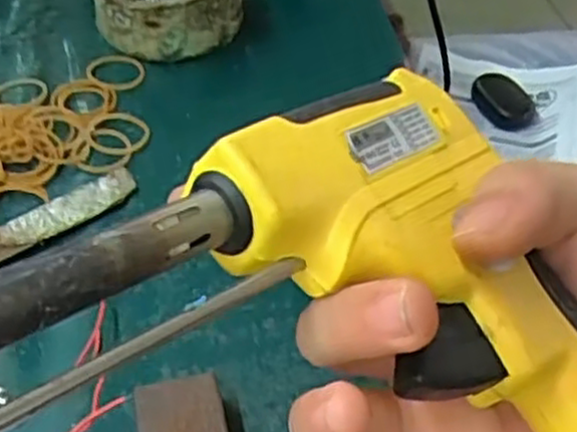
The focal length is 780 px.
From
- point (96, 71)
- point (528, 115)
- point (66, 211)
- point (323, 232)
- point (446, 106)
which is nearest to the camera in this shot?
point (323, 232)

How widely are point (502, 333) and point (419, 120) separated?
5.9cm

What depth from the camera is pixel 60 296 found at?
0.454 feet

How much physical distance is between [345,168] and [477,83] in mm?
822

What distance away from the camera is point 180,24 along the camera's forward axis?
0.411 metres

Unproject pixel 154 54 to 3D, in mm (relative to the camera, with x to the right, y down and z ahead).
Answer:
(-73, -88, 427)

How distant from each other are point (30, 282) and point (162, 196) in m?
0.223

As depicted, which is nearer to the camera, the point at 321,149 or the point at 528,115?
the point at 321,149

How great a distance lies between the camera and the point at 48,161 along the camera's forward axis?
365mm

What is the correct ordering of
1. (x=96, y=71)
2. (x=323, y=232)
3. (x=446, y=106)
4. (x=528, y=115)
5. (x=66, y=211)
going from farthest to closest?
(x=528, y=115)
(x=96, y=71)
(x=66, y=211)
(x=446, y=106)
(x=323, y=232)

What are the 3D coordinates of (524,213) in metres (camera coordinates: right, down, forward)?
(0.053, -0.001, 0.180)

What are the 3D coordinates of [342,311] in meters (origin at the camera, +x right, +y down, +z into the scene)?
(0.012, 0.021, 0.173)

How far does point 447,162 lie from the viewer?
20.5cm

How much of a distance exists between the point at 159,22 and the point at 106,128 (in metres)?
0.065

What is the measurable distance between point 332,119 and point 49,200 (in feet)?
0.660

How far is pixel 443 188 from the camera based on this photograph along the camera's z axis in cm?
19.9

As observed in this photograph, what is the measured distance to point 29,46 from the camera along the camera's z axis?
0.444 meters

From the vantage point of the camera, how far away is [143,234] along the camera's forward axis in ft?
0.504

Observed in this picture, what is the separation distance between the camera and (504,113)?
951 millimetres

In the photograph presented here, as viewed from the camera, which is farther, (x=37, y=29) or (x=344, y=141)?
(x=37, y=29)

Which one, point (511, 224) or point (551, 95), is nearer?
point (511, 224)

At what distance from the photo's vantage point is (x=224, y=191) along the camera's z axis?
0.552ft

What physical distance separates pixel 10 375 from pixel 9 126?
134 mm
